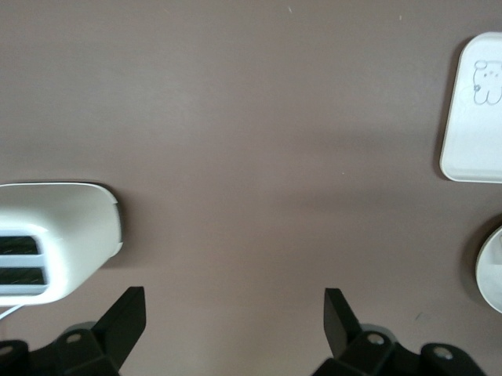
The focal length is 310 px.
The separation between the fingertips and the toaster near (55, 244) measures 30.0 centimeters.
